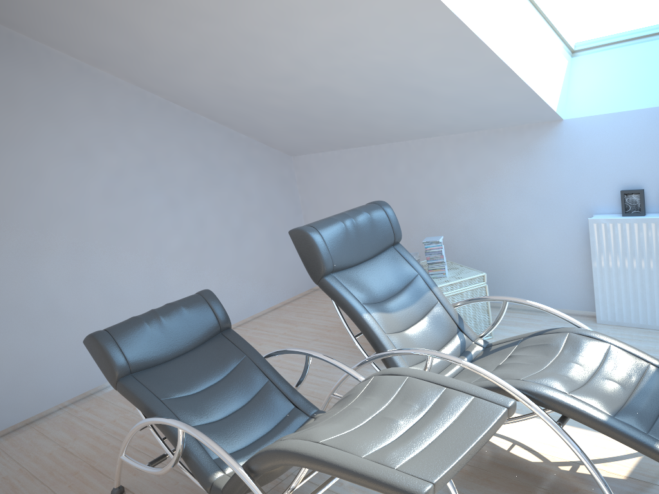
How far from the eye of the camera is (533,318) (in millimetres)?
4527

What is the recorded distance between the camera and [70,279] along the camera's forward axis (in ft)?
14.6

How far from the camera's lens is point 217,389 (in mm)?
2902

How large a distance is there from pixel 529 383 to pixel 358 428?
84 cm

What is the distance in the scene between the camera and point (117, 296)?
15.5 ft

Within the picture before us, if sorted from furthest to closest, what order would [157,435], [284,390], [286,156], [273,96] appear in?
1. [286,156]
2. [273,96]
3. [284,390]
4. [157,435]

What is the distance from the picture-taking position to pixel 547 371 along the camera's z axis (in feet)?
8.39

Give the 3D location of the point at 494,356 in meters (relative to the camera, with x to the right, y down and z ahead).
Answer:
(0.87, 0.58, 3.00)

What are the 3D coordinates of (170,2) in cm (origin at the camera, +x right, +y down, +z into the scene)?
(-94, -145, 339)

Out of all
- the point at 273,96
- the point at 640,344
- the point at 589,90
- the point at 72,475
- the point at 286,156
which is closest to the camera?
the point at 72,475

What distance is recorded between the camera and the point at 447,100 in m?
4.09

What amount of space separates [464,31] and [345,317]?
2.91m

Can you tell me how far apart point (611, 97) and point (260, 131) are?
3.01 m

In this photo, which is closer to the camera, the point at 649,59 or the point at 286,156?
the point at 649,59

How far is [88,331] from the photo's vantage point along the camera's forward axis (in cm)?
456

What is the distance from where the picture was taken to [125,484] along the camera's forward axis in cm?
322

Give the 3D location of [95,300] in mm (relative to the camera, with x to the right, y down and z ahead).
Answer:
(-1883, 433, 4594)

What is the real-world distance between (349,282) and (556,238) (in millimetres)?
2088

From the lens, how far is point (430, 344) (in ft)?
10.3

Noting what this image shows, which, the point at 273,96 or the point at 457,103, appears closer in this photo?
the point at 457,103

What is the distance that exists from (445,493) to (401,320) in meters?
0.90

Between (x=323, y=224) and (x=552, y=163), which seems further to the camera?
(x=552, y=163)

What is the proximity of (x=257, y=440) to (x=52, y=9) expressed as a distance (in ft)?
9.96
